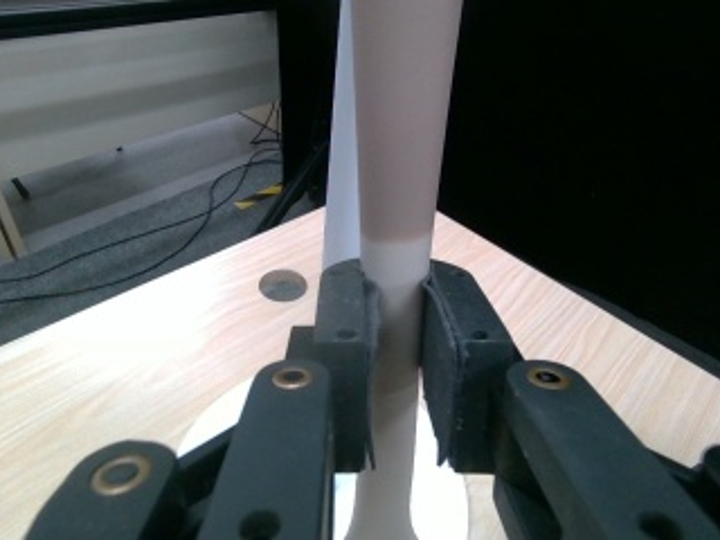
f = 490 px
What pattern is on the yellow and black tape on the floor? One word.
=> Stripes
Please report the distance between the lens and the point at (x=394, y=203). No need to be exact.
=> Roughly 9 centimetres
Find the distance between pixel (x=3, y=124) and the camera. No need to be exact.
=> Roughly 123 centimetres
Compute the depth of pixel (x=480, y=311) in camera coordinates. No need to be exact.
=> Roughly 9 centimetres
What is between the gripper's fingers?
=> A pale upright pole
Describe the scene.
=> A dark two-fingered gripper is closed around a pale upright pole above a light wood-grain table. The pole rises out of the top of the view, and a round grey disc is visible on the tabletop. Behind the table, black cables run across a grey carpeted floor.
